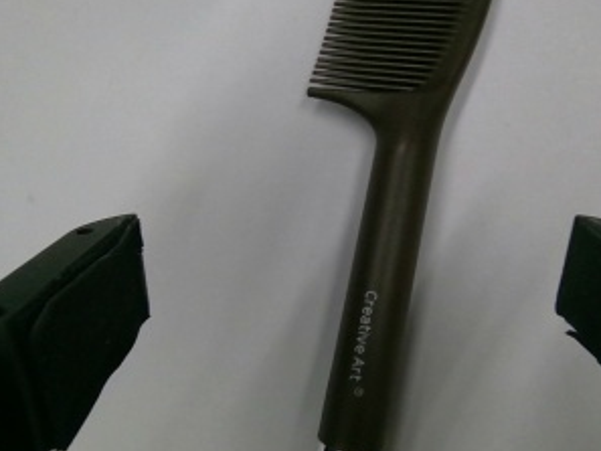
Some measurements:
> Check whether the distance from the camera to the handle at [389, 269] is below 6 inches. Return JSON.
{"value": true}
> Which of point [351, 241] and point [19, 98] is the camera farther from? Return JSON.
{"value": "point [19, 98]"}
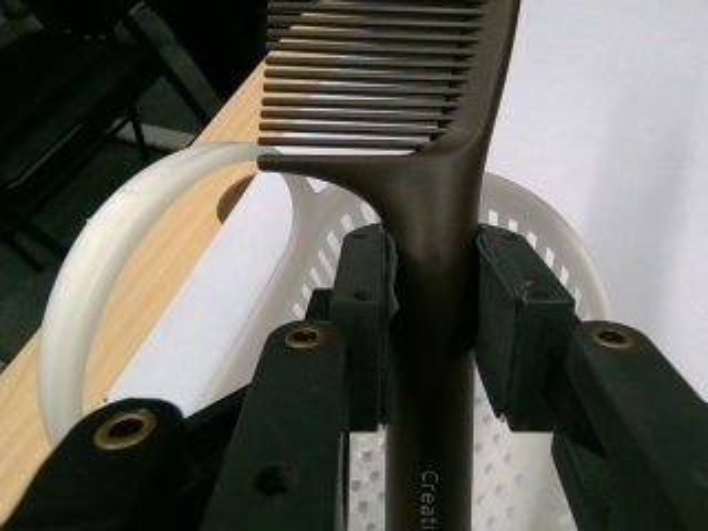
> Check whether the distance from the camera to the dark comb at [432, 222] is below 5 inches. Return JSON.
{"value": true}
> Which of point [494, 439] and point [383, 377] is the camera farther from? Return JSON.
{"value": "point [494, 439]"}
